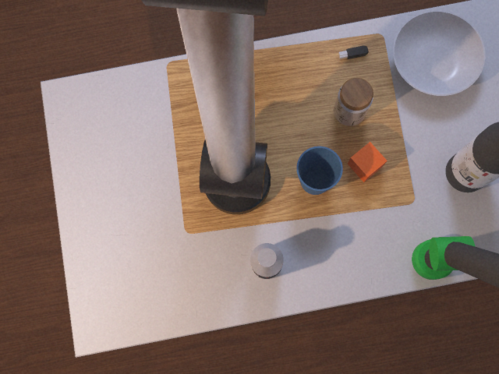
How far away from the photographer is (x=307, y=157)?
1.07 m

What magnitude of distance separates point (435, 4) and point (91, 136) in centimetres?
119.2

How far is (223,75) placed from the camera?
63.6cm

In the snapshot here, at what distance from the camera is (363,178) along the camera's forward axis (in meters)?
1.11

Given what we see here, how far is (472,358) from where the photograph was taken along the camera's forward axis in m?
1.64

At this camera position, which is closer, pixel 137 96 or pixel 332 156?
pixel 332 156

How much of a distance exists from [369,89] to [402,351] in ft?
2.86

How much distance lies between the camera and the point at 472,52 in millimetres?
1148

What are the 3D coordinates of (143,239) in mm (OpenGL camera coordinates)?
(-194, -96, -1114)

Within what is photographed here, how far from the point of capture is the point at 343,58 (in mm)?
1169

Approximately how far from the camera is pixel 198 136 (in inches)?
45.26

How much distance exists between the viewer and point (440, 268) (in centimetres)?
95.3

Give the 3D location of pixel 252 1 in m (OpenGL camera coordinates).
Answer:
(0.002, 0.147, -0.486)

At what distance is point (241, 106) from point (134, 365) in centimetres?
113.7

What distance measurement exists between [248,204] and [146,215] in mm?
192

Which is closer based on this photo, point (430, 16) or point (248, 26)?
point (248, 26)

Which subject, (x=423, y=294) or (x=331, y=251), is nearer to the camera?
(x=331, y=251)
